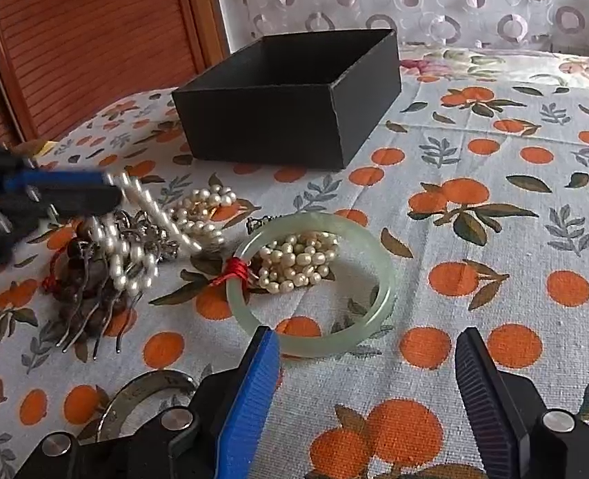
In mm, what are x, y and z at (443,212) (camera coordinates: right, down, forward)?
(77, -14, 210)

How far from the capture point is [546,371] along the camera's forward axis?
12.9cm

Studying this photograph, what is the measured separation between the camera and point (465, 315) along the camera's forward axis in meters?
0.159

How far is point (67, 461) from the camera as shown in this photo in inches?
2.50

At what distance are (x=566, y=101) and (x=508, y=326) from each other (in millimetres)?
234

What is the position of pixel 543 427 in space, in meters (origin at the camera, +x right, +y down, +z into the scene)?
(0.046, 0.037, 0.065)

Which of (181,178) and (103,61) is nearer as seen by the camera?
(181,178)

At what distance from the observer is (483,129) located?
0.265 meters

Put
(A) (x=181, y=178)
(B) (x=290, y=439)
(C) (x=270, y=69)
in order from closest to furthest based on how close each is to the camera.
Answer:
(B) (x=290, y=439) < (A) (x=181, y=178) < (C) (x=270, y=69)

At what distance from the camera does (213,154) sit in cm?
30.3

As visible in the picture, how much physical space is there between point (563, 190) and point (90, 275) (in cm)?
27.7

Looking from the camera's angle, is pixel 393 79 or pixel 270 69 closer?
pixel 393 79

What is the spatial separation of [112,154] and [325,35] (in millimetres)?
224

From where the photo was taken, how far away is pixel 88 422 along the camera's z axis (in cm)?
15.9

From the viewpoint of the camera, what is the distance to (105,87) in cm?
103.7

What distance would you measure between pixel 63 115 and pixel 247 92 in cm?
90.0

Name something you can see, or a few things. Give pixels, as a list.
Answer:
- metal bangle (143,393)
- pearl strand (205,210)

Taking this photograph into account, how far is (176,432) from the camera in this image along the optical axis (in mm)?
73
